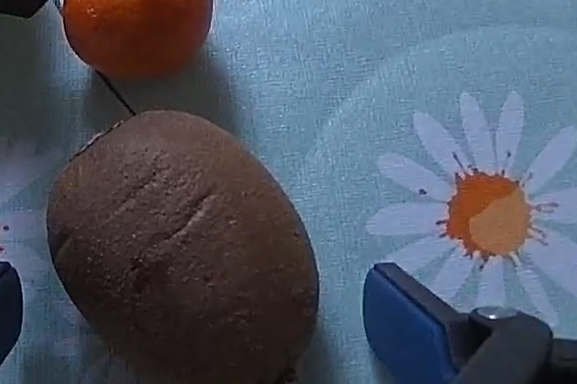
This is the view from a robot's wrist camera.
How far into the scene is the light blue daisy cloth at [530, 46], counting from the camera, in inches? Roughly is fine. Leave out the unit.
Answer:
7
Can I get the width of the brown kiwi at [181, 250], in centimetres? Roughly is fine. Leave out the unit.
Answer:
6
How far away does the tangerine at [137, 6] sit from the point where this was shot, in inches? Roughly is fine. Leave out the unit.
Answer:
7
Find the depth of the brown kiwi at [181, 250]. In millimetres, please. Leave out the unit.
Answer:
135
